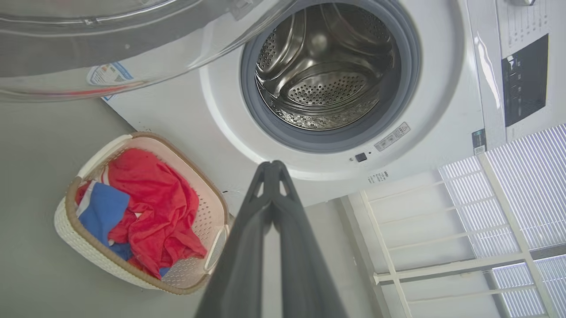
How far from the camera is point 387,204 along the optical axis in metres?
1.79

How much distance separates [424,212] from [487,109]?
145.1 centimetres

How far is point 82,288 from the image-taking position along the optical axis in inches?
14.90

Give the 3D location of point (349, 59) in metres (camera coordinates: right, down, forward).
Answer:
(0.237, -0.322, 0.747)

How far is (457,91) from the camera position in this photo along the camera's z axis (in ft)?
1.31

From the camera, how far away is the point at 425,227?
1.56m

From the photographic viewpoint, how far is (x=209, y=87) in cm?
46.5

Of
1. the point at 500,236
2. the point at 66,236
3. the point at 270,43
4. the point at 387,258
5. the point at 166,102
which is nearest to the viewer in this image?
the point at 66,236

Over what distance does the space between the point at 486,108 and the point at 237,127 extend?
1.734 feet

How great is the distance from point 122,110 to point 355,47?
70.0 cm

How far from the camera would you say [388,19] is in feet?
1.16

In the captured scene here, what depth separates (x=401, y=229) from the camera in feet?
5.45

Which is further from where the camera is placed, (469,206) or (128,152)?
(469,206)

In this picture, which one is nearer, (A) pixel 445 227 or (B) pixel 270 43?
(B) pixel 270 43

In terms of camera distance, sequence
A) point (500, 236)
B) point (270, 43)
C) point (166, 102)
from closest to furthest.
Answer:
point (166, 102) → point (270, 43) → point (500, 236)

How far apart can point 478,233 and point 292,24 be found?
167.9 cm

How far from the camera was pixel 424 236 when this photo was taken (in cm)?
154.7

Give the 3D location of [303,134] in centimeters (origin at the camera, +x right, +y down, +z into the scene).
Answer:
(5.7, -4.6, 54.6)

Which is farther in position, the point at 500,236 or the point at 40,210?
the point at 500,236

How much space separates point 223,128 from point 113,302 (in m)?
0.42

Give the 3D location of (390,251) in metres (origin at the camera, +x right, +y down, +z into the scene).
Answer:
(0.862, 0.781, 1.681)

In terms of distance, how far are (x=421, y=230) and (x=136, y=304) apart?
177.0 cm

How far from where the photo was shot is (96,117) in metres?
0.50
